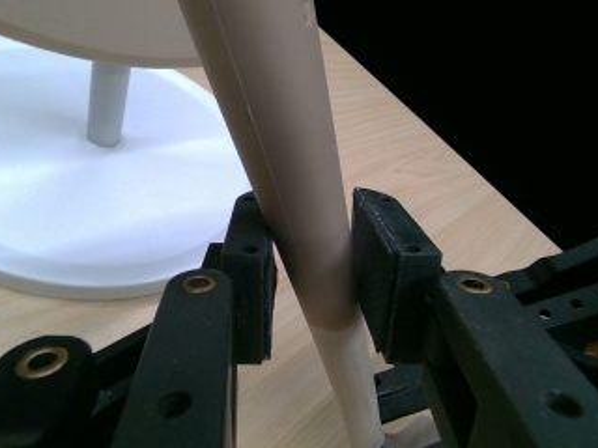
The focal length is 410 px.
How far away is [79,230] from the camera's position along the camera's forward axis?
0.643 feet

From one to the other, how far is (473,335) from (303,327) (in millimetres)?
177

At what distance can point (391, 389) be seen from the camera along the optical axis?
150 millimetres

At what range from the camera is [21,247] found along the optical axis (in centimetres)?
17.8

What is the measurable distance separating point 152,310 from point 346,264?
0.14 metres

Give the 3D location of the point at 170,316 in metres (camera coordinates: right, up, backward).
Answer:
(-0.021, -0.015, -0.065)

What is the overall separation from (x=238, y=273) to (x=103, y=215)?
0.16 meters

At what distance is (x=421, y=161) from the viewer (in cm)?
44.1

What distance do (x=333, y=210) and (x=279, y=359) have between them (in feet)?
0.48

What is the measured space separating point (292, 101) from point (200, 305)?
0.04 meters

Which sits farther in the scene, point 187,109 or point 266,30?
point 187,109

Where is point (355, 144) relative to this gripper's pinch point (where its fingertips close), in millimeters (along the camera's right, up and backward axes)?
(49, 80, -288)

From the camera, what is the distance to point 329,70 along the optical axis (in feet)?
1.61

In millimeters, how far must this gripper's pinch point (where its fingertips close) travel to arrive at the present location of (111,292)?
125

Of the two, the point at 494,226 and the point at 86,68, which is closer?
the point at 86,68

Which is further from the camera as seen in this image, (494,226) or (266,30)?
(494,226)

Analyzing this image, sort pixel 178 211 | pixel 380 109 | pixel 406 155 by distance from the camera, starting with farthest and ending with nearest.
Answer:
pixel 380 109 → pixel 406 155 → pixel 178 211

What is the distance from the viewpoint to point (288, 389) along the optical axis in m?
0.20

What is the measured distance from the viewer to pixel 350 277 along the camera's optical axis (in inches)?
3.95

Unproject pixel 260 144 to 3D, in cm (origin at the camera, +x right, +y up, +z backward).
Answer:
(-0.7, 1.5, -7.6)

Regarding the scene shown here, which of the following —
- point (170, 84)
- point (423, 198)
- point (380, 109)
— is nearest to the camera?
point (170, 84)

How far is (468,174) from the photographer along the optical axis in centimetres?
47.5

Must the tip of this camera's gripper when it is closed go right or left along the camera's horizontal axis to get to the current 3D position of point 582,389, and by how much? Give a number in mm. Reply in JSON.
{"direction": "right", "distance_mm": 30}

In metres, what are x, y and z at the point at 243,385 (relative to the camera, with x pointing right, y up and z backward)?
(-0.027, -0.078, -0.195)

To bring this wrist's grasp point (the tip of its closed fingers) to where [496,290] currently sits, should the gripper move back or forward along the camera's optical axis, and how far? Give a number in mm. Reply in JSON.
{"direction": "back", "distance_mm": 37}

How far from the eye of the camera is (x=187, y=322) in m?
0.06

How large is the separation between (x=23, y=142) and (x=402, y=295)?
0.22 metres
